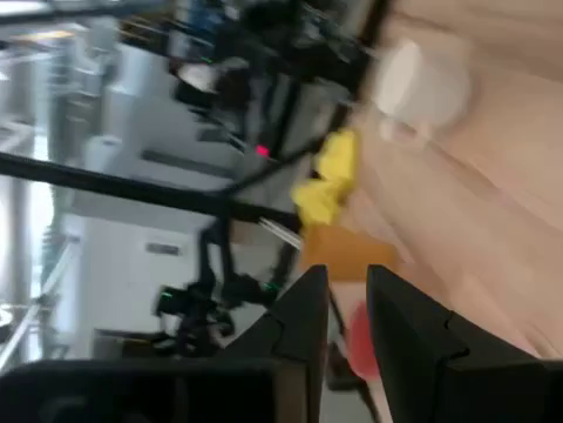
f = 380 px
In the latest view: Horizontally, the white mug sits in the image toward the right.
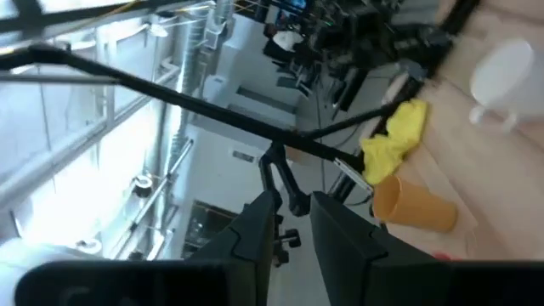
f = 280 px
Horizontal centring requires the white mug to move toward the left.
